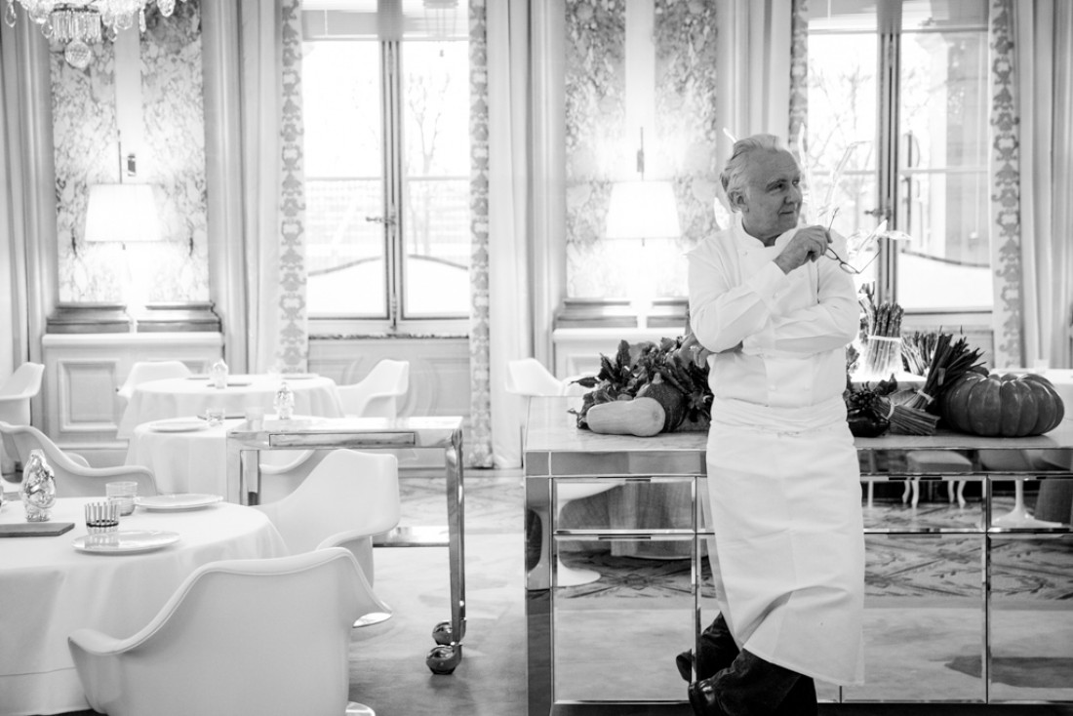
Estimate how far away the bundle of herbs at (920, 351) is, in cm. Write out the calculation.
Edges: (920, 331), (920, 376)
Physical size ~ 14.7 cm
Size in pixels = 376 - 331 = 45 px
Focal length ~ 1150 px
Depth = focal length * physical size / size in pixels = 1150 * 14.7 / 45 = 375.7 cm
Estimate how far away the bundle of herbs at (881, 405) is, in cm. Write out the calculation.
Edges: (847, 417), (938, 417)
Physical size ~ 25.9 cm
Size in pixels = 938 - 847 = 91 px
Depth = focal length * physical size / size in pixels = 1150 * 25.9 / 91 = 327.3 cm
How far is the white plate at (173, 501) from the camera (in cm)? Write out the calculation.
Edges: (135, 502), (221, 502)
Physical size ~ 24.8 cm
Size in pixels = 221 - 135 = 86 px
Depth = focal length * physical size / size in pixels = 1150 * 24.8 / 86 = 331.6 cm
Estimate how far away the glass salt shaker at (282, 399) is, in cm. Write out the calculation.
Edges: (284, 380), (282, 420)
Physical size ~ 16.1 cm
Size in pixels = sqrt((284 - 282)**2 + (420 - 380)**2) = 40 px
Depth = focal length * physical size / size in pixels = 1150 * 16.1 / 40 = 462.9 cm
